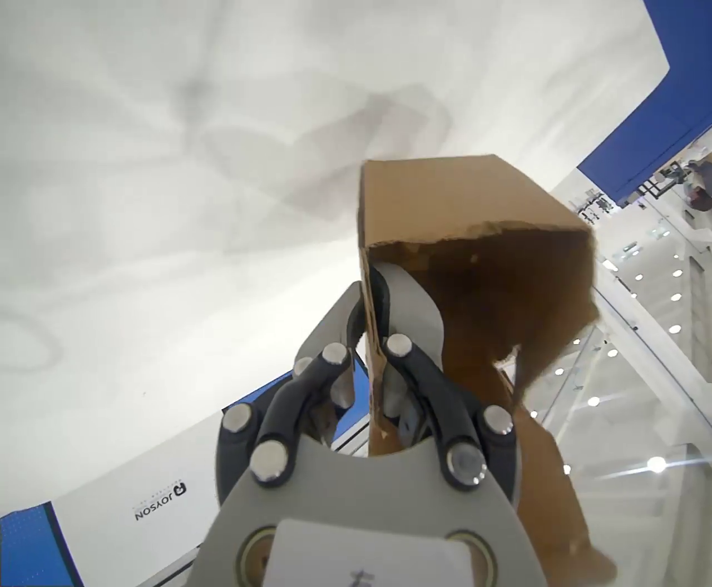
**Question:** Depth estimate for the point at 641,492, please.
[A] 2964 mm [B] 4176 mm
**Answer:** A

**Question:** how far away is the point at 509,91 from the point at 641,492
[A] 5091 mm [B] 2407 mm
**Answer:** A

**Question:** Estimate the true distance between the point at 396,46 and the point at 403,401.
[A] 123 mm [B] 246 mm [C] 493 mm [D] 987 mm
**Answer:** A

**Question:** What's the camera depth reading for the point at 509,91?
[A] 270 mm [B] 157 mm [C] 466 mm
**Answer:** B

